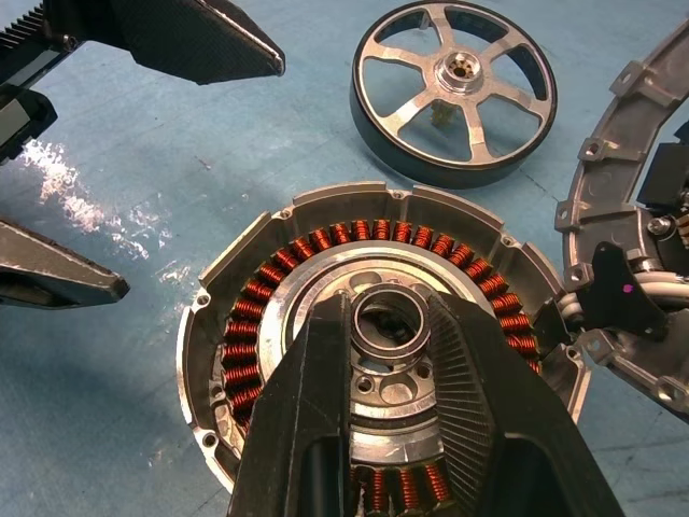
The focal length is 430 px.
Depth of the spot at (361, 177) from the viewer? (Unit: mm)
175
How far back from the lens is the spot at (256, 35)? (Unit: mm)
110
Is the spot at (484, 122) nearer to the camera than the spot at (666, 317), or the other way round?
spot at (666, 317)
Give the range difference of the spot at (396, 334) relative to the spot at (464, 326). (Unit: mm)
28
